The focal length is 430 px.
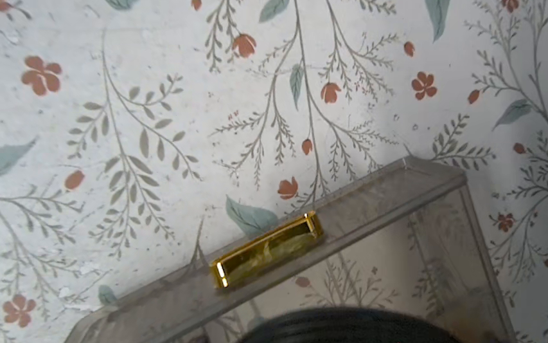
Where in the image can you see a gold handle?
[267, 250]

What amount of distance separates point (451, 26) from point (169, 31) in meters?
0.161

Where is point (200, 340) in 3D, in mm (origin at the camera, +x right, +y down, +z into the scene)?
(-15, 33, 103)

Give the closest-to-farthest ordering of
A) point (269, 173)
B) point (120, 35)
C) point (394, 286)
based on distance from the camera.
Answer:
1. point (120, 35)
2. point (269, 173)
3. point (394, 286)

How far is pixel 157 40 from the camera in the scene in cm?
22.0

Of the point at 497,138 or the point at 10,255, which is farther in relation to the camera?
the point at 497,138

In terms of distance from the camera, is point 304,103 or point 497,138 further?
point 497,138

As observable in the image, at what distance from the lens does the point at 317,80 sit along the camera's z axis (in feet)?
0.775

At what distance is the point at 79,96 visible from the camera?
0.221 m

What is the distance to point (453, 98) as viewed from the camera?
251mm

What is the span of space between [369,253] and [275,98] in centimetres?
10.4

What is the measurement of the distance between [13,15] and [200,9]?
7.9cm

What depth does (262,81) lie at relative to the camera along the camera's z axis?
232mm

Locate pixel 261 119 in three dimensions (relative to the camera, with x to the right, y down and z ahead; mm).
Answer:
(-5, -27, 236)

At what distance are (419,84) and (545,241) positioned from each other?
0.144 m

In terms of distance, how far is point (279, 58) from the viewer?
23.1 centimetres

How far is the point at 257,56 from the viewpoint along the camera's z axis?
0.751 ft

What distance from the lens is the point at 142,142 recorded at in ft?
0.750
